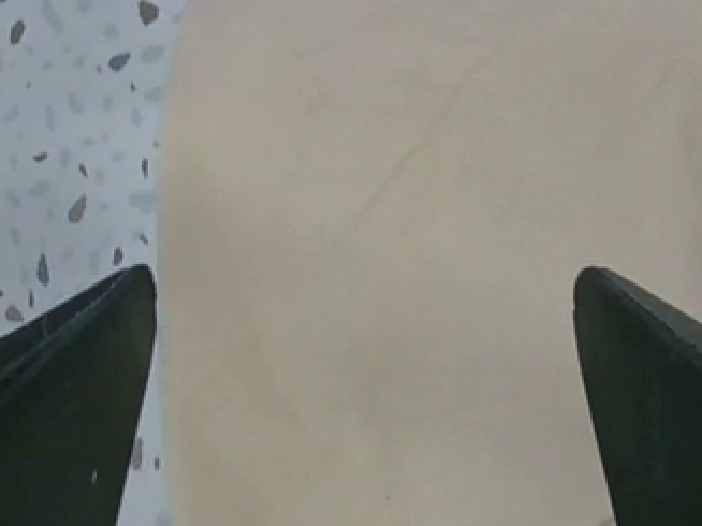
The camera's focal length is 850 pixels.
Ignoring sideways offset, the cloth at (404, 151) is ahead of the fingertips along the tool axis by 0.158 m.
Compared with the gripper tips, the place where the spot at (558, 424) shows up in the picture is lower.
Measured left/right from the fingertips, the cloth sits 0.015 m right.
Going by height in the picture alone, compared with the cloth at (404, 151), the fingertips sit lower.
